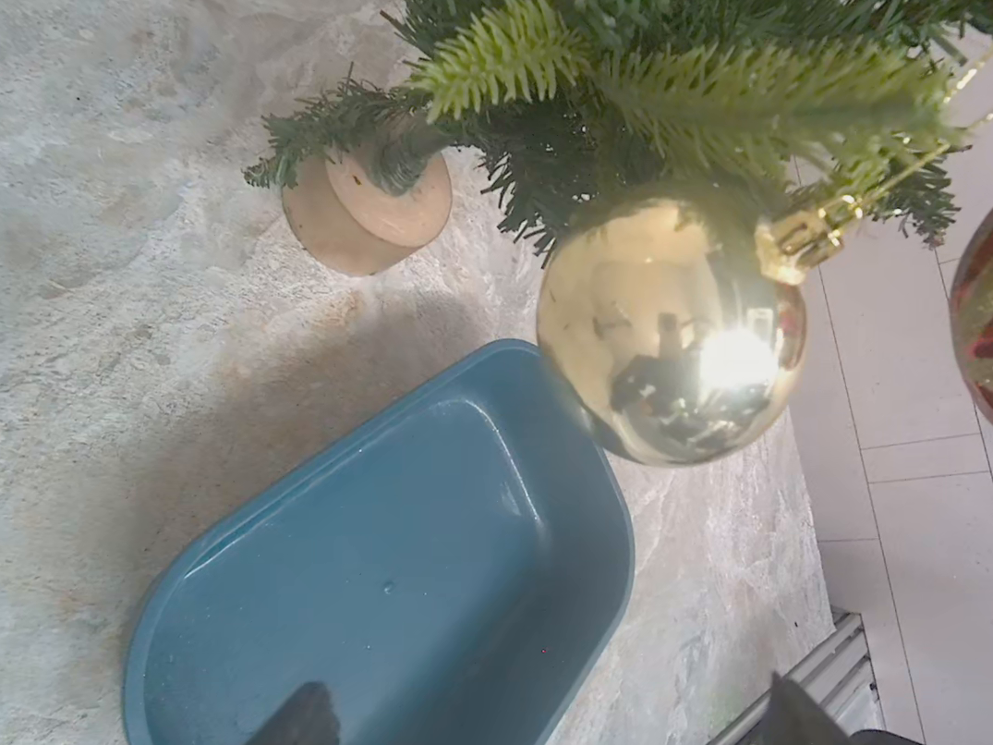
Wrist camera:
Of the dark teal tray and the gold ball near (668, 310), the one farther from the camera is the dark teal tray.
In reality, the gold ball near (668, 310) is 47 millimetres wide.
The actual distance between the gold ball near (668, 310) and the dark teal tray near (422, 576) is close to 265 millimetres.
